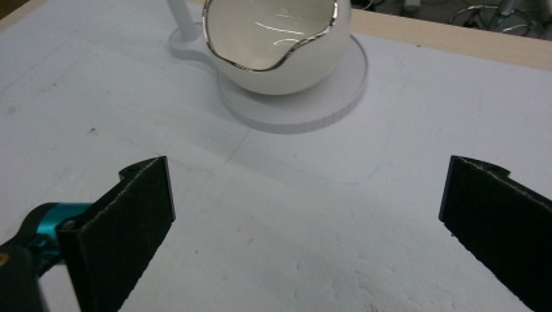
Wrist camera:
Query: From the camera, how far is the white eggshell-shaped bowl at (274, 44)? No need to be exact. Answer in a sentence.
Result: I'd say 13 inches.
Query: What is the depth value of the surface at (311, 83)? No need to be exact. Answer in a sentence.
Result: That's 10 inches.
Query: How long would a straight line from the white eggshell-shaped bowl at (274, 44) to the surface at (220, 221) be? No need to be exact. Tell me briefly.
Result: Close to 8 inches.
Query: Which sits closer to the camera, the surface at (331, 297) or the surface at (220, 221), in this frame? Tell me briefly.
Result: The surface at (331, 297), it seems.
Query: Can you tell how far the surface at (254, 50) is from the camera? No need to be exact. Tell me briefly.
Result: About 12 inches from the camera.
